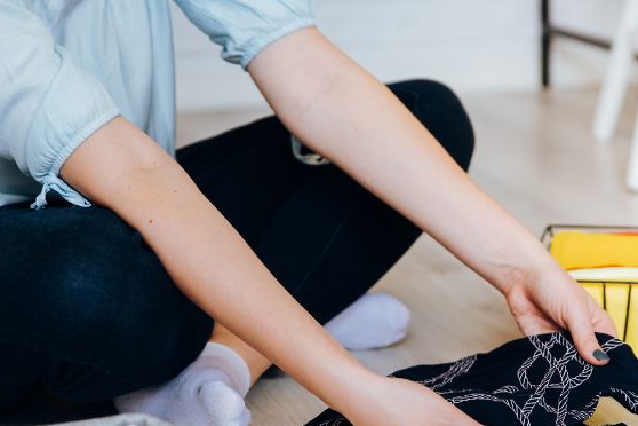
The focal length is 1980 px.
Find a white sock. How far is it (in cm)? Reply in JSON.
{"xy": [201, 397], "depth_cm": 214.3}
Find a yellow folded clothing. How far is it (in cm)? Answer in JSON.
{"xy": [619, 250], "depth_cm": 238.8}
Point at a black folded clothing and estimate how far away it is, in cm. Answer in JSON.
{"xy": [505, 404], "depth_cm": 203.1}
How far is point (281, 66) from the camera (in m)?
2.25
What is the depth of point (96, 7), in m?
2.22
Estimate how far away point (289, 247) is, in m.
2.31
